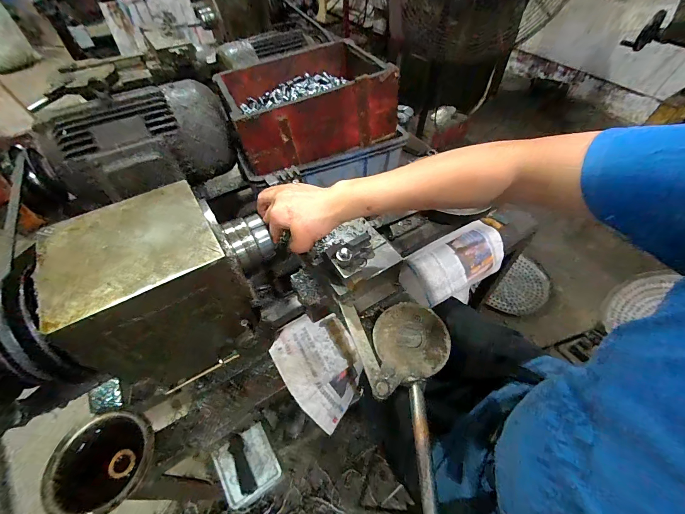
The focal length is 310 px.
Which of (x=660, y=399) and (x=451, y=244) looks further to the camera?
(x=451, y=244)

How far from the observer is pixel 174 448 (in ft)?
1.584

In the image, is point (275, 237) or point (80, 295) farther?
point (275, 237)

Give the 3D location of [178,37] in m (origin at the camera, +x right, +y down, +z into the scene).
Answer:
(-0.553, -0.740, 1.047)

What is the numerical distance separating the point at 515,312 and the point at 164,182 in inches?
57.81

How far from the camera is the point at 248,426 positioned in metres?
0.543

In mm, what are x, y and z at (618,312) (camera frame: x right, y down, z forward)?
(597, 119, 670)

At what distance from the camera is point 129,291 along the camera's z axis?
310mm

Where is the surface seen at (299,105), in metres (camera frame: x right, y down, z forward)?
(-0.083, -0.295, 0.605)

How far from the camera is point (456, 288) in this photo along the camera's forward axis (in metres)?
0.668

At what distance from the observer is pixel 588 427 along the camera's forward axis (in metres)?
0.243

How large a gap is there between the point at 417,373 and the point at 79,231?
0.433 meters

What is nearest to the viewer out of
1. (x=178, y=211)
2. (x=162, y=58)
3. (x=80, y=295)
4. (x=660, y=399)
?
(x=660, y=399)

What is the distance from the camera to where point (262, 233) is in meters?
0.433

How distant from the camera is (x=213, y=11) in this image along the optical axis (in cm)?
106.9

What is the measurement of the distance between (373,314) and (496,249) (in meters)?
0.399

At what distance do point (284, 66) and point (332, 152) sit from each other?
27.8cm

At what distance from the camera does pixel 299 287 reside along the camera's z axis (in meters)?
0.496

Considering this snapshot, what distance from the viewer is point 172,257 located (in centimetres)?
33.6

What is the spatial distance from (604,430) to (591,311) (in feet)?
5.227

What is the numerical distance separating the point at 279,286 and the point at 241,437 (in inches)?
10.70

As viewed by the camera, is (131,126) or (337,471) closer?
(131,126)

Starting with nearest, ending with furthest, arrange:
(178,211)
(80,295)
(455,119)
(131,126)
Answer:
(80,295) → (178,211) → (131,126) → (455,119)
